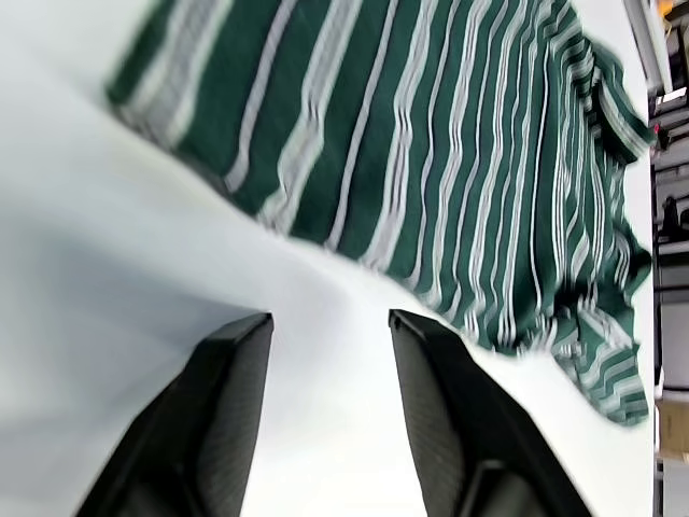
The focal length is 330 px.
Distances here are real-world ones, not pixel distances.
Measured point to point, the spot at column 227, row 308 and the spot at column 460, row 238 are 123mm apart.
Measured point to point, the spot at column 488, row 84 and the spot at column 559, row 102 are 122mm apart.
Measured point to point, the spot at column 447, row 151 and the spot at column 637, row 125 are 322mm apart.
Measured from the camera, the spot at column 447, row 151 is 160mm away.
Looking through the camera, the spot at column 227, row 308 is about 95mm away.
